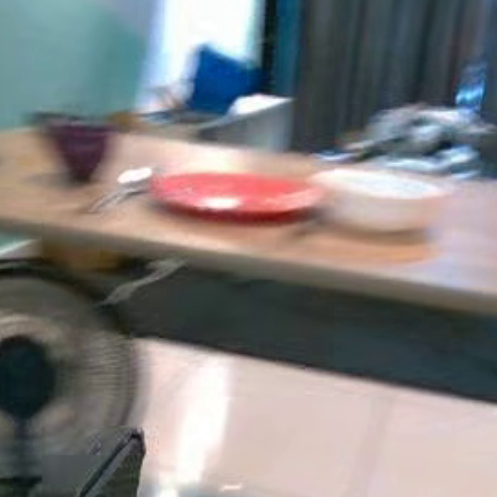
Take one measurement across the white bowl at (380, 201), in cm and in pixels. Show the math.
Real span ≈ 14.1 cm
Opposite edges: (324, 199), (439, 205)
Apparent span = sqrt((439 - 324)^2 + (205 - 199)^2) = 115 px
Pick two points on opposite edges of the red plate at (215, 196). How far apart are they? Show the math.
Real span ≈ 21.2 cm
Opposite edges: (148, 195), (320, 199)
Apparent span = sqrt((320 - 148)^2 + (199 - 195)^2) = 172 px
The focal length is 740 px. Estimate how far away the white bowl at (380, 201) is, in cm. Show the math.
Depth = focal length * real span / apparent span = 740 * 14.1 / 115 = 90.7 cm
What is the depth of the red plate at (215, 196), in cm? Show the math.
Depth = focal length * real span / apparent span = 740 * 21.2 / 172 = 91.2 cm
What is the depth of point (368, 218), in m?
0.867
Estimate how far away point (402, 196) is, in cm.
85.3
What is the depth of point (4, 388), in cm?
97.1
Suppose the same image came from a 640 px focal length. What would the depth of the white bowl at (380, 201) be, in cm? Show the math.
Depth = focal length * real span / apparent span = 640 * 14.1 / 115 = 78.5 cm
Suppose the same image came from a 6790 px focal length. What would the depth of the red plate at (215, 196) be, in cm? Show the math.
Depth = focal length * real span / apparent span = 6790 * 21.2 / 172 = 836.9 cm
